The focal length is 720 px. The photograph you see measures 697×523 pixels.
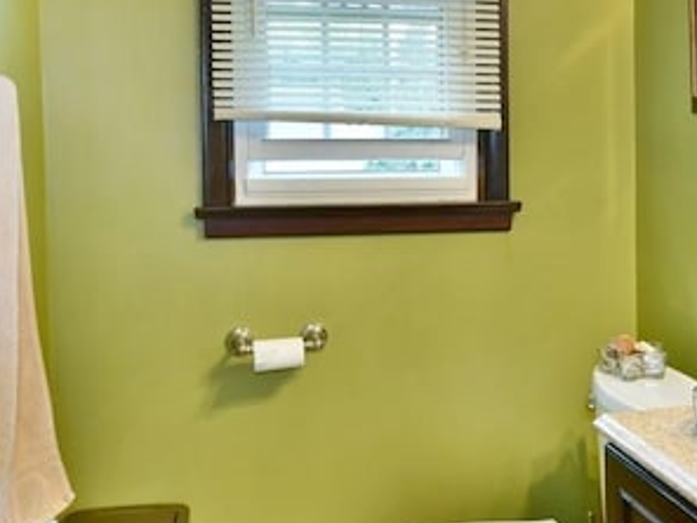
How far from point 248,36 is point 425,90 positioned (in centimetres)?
49

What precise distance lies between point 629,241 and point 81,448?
161 centimetres

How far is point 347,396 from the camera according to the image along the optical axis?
2066 millimetres

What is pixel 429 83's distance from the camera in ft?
6.38

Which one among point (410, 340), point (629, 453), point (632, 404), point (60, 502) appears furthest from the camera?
point (410, 340)

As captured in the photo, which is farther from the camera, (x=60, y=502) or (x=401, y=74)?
(x=401, y=74)

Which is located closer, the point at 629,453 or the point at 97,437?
the point at 629,453

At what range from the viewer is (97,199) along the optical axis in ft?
6.38

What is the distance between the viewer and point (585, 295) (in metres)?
2.10

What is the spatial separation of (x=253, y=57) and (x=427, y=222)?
647 millimetres

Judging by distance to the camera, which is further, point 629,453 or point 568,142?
point 568,142

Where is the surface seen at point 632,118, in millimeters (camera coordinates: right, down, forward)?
(851, -426, 2042)

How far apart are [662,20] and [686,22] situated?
0.12 m

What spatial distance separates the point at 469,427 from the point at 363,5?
1.22m

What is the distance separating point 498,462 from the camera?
2141 mm

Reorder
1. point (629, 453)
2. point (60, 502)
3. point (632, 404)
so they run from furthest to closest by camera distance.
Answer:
point (632, 404), point (60, 502), point (629, 453)

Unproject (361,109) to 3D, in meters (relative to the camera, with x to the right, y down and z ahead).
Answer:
(0.04, -0.41, 1.92)

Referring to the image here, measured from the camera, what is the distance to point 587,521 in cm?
217

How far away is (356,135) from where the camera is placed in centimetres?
199

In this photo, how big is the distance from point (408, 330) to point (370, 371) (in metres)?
0.15

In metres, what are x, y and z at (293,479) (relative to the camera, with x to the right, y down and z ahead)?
(-0.14, 0.58, 2.08)

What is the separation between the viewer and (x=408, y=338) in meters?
2.07

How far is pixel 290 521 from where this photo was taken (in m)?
2.10
